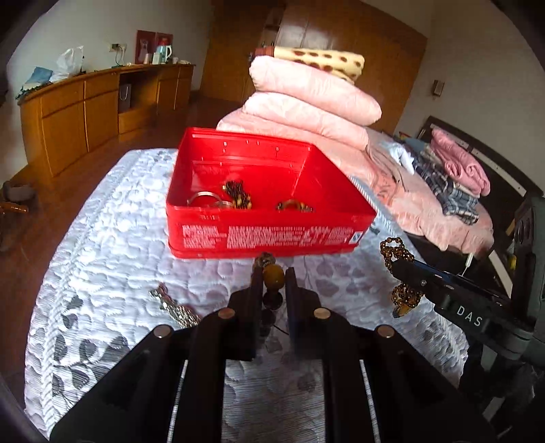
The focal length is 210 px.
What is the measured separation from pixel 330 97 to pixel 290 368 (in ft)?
3.196

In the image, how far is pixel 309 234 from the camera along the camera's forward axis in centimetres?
23.0

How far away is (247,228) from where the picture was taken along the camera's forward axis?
199 millimetres

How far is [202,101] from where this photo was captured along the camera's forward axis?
9.863 feet

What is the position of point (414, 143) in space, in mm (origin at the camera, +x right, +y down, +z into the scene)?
(1460, -832, 1709)

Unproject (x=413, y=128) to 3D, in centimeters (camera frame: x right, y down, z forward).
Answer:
(210.2, -143.7, 241.0)

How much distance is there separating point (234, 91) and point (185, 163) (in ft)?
12.679

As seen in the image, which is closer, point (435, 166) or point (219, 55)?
point (435, 166)

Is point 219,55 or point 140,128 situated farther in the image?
point 219,55

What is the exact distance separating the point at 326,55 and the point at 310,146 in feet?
2.424

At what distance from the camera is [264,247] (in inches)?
8.87

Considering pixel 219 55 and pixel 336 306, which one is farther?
pixel 219 55

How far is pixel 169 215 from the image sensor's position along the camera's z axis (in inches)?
6.66

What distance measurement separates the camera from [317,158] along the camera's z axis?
1.266ft

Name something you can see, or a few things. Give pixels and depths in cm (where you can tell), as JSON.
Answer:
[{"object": "necklace", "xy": [396, 254]}, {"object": "silver chain", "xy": [173, 306]}, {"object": "red tin box", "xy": [266, 235], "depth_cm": 21.2}, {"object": "wooden sideboard", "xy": [85, 108]}, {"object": "wooden bead bracelet", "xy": [273, 276]}]

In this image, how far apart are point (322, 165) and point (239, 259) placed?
0.791 feet

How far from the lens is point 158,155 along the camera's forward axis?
35.4 centimetres

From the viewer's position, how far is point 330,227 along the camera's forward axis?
23.3 centimetres
